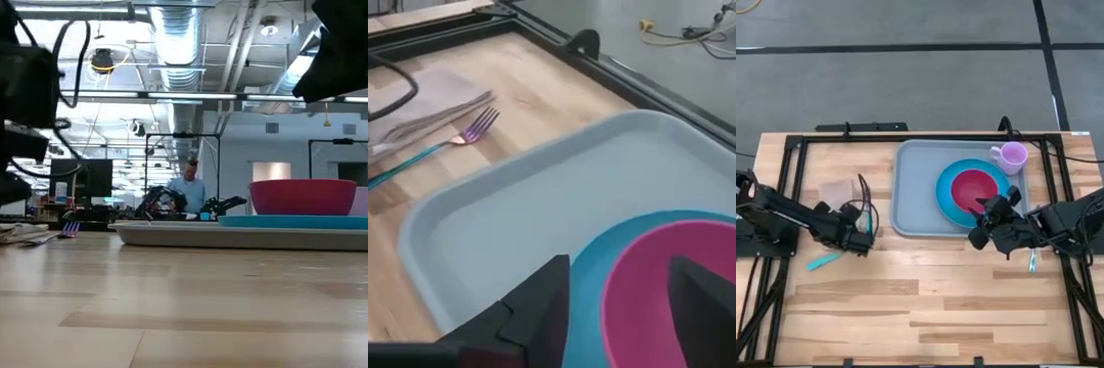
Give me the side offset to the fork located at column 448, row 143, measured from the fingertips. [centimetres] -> My estimate is 17.4 centimetres to the left.
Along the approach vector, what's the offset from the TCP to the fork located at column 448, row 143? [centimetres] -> The fork located at column 448, row 143: 33.8 centimetres.
